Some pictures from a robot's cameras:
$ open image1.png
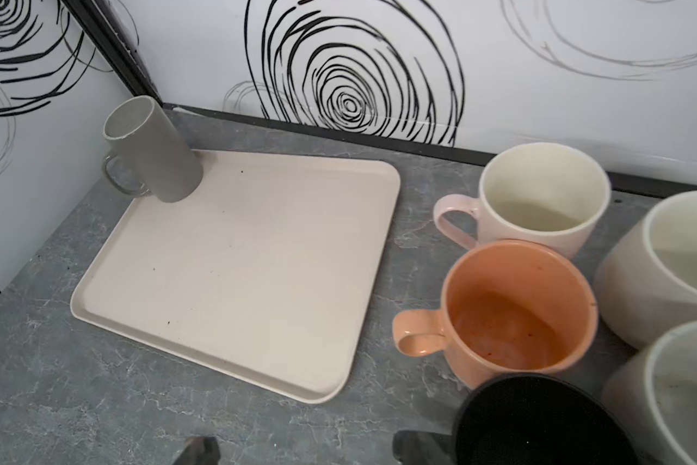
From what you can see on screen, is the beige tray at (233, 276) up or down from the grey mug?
down
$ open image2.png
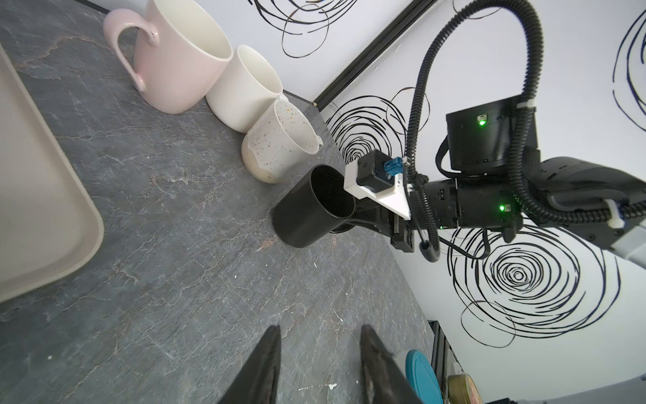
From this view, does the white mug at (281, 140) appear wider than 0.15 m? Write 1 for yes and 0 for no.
0
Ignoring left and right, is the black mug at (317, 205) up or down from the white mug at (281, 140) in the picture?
down
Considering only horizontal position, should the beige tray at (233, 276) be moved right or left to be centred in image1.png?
right
